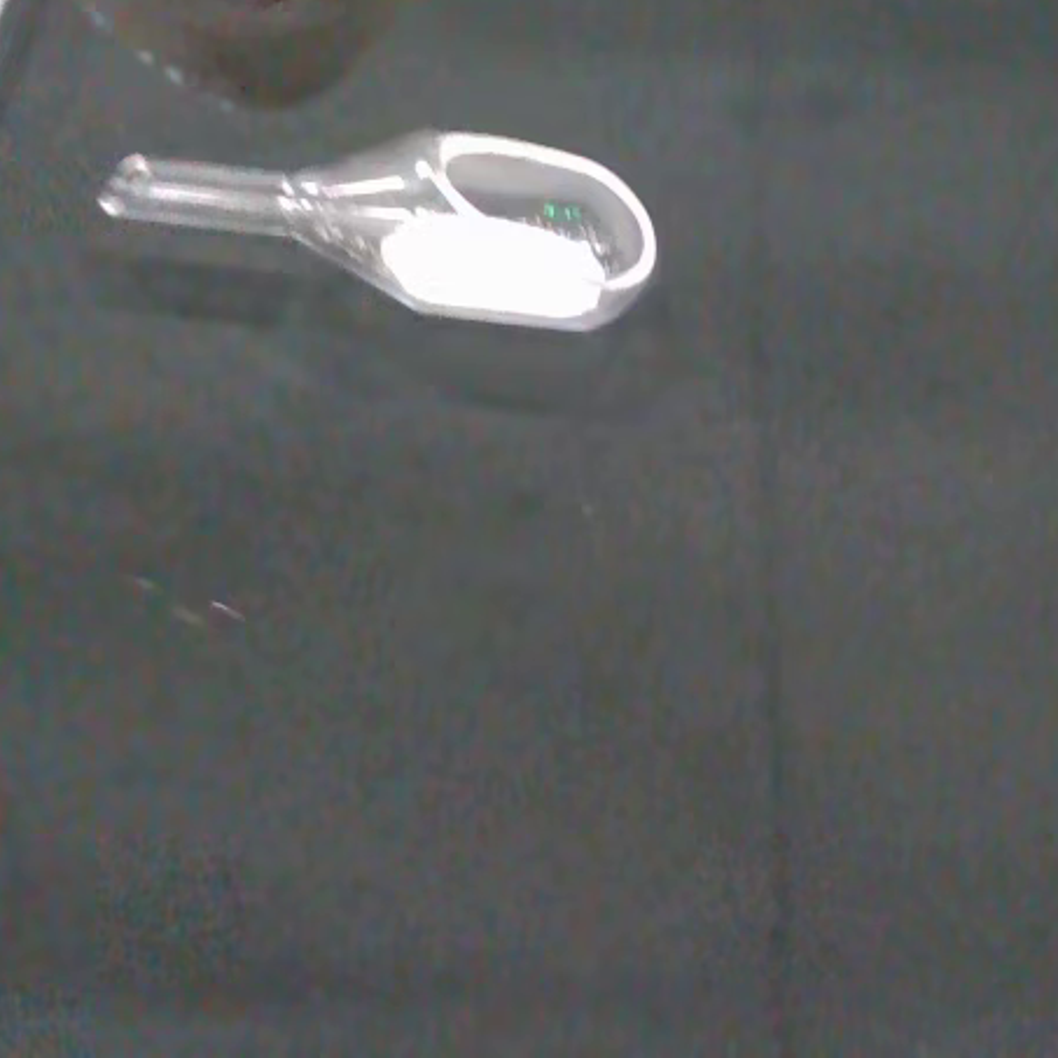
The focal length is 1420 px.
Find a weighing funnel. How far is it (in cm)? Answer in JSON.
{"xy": [449, 253], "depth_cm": 28.5}
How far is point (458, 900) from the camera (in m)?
0.23
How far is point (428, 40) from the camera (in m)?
0.33
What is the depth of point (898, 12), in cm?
36.8
